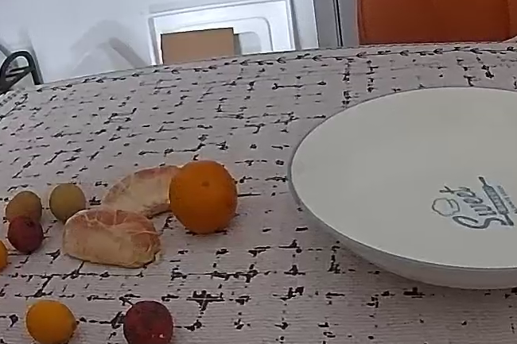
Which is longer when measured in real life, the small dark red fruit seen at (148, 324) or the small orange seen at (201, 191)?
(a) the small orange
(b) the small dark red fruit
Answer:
a
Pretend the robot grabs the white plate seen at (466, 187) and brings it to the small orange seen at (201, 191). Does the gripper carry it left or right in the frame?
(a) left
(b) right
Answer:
a
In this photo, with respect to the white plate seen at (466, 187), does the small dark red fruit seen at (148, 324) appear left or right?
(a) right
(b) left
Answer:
b
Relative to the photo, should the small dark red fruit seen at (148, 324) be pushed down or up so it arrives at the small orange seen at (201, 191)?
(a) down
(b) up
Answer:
b
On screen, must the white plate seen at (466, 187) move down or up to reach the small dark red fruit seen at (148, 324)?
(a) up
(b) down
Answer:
b
